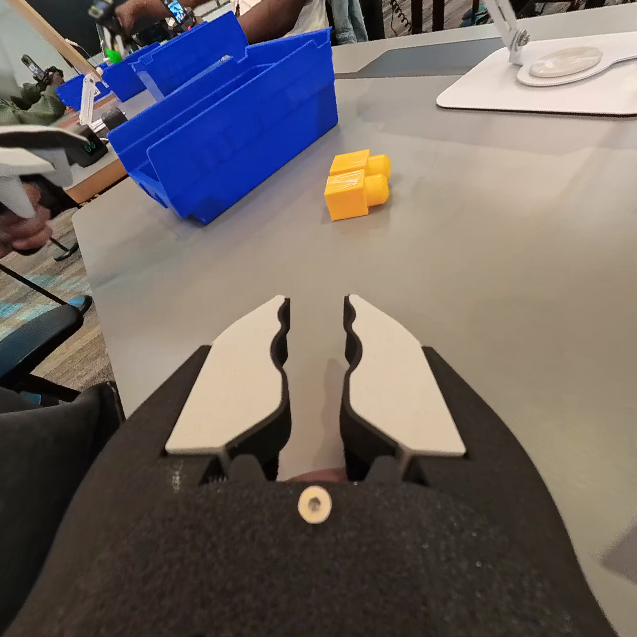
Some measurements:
what depth is the spot at 585,14 at
Give it in mm.
368 millimetres.
Work out how far the spot at 260,310 is from the camera's viewpoint. Give it in mm.
112 millimetres.
If you measured straight from the spot at 248,158 to the spot at 159,67 with a ruler, what would you get in mm?
624 millimetres.
camera to the spot at 116,134 distance pls
Give it in mm.
407 millimetres.
